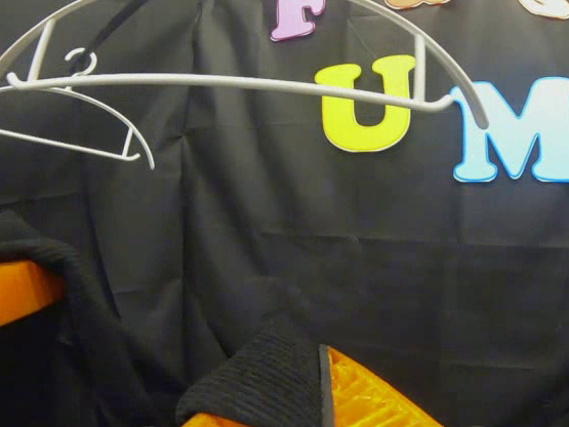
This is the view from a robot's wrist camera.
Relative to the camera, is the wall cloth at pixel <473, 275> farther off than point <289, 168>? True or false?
false

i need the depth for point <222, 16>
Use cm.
108.0 cm

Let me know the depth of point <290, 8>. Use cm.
94.2 cm

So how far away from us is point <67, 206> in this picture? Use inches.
31.7 in

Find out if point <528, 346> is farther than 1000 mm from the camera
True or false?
false

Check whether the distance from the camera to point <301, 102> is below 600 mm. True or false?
false

